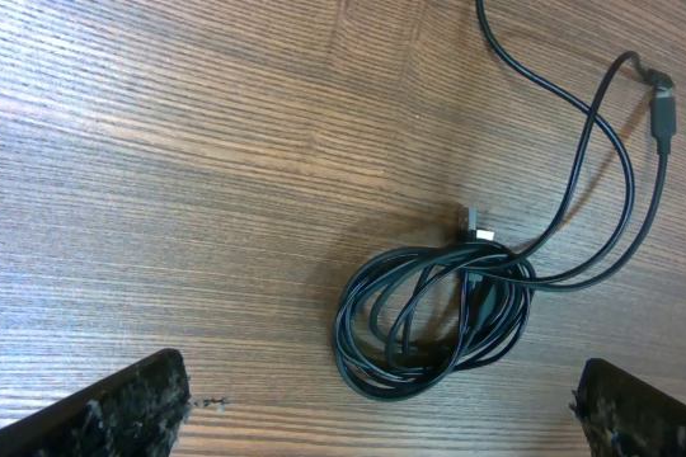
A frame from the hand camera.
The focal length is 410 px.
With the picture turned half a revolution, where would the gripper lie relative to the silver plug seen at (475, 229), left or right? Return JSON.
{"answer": "right"}
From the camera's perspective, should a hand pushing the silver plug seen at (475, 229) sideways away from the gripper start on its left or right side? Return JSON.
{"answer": "left"}
